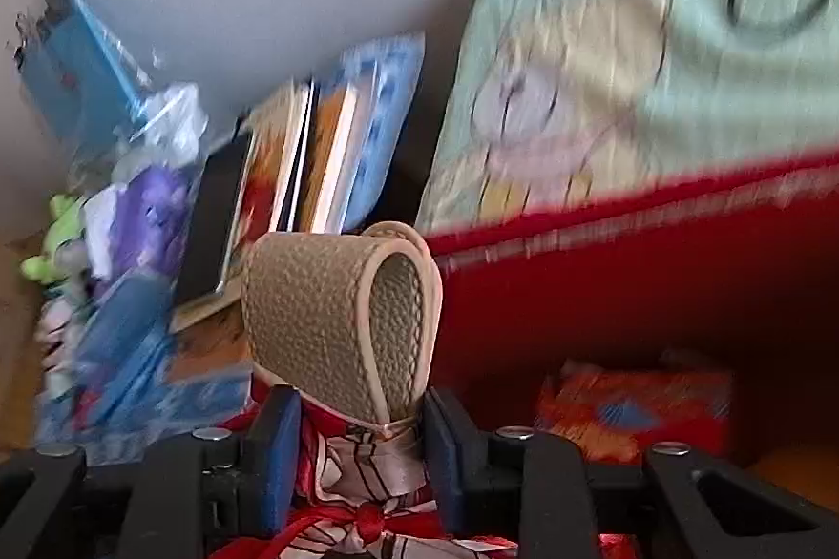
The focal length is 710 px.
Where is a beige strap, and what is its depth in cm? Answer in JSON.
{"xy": [343, 314], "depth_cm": 13.4}
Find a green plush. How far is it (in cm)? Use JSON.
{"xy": [62, 258], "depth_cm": 92.0}
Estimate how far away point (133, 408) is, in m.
0.644
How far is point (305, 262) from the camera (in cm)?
14.3
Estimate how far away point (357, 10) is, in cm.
71.4
